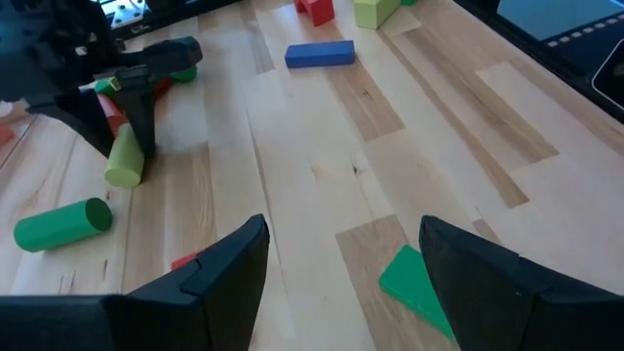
<question>If the two objects were actually the same size, which would look bigger in the image, the yellow-green block at (124, 166) or the green block at (404, 279)?</question>
<answer>the green block</answer>
<question>If this photo were flipped horizontally, left to right, would the yellow-green block at (124, 166) be on the right or left side of the green block at (404, 279)?</question>
<answer>right</answer>
<question>If the yellow-green block at (124, 166) shifted slightly left in the frame, would the horizontal distance between the yellow-green block at (124, 166) and the green block at (404, 279) shrink?</question>
<answer>no</answer>
<question>Using a depth slice that isolates whichever of the yellow-green block at (124, 166) and the green block at (404, 279) is nearer, would the slice exclude the green block at (404, 279)?</question>
<answer>no</answer>
<question>Starting at the middle of the photo, does the path to the cylinder at (70, 223) head towards or away from the right border?</question>
<answer>away from</answer>
